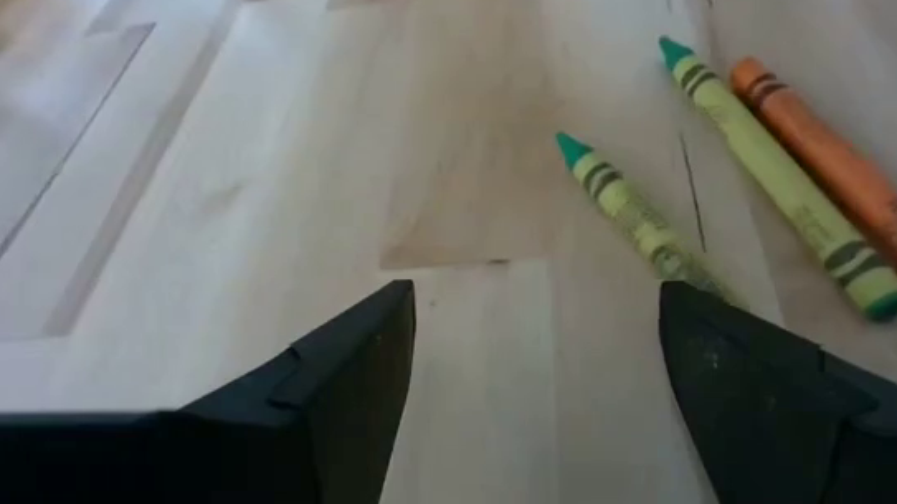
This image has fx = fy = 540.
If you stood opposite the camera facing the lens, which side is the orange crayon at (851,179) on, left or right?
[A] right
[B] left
B
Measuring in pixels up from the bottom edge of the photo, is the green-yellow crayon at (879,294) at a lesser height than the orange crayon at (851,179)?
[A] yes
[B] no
A
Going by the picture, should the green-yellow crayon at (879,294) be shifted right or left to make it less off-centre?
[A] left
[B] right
A
